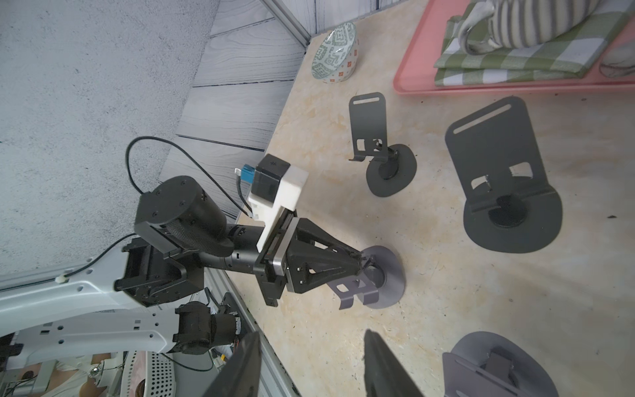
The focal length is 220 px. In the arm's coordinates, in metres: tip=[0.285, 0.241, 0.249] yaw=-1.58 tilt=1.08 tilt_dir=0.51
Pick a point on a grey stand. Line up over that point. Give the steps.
Grey stand: pixel (391, 170)
Spot straight below the gripper: (455, 325)
Gap right in the image ≈ -0.042 m
Gap up in the image ≈ 0.206 m
Image right, in the arm's axes = (cos(yaw), sin(yaw)) = (cos(-1.58), sin(-1.58)) = (-0.009, -1.000)
Image up, in the arm's axes = (-sin(yaw), cos(yaw)) = (1.000, -0.009)
Move = gap right × image right + gap up × image up = -0.042 × (-0.009, -1.000) + 0.206 × (1.000, -0.009) = (0.206, 0.040) m
Goal = tip + move = (0.285, 0.241) + (0.206, 0.040) = (0.491, 0.281) m
Length of the move = √(0.206² + 0.040²) = 0.210 m
Lined up before the move (within 0.02 m)? 0.210 ≥ 0.02, so no
